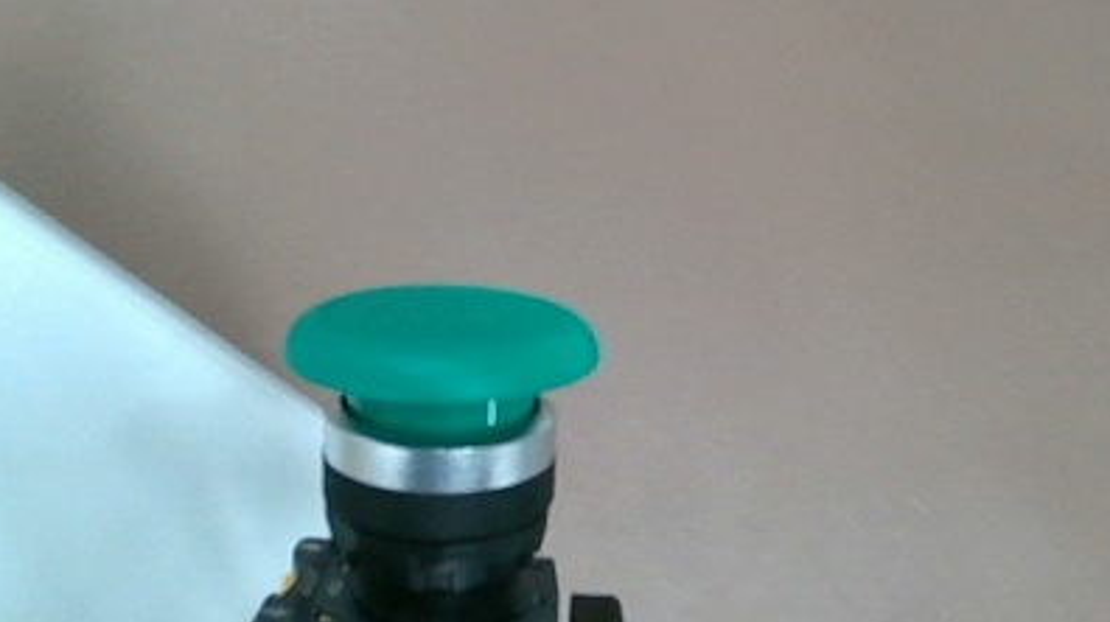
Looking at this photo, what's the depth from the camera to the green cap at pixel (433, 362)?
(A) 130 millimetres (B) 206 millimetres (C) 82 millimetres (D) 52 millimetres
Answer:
(A) 130 millimetres
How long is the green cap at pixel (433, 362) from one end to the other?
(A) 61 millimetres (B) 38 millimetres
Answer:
(B) 38 millimetres
